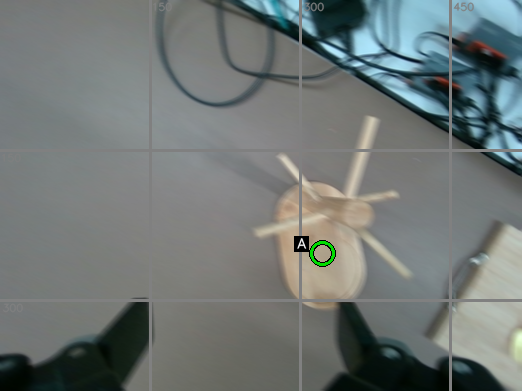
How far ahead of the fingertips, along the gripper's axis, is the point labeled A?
Roughly 37 centimeters
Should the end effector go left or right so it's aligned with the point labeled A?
Right
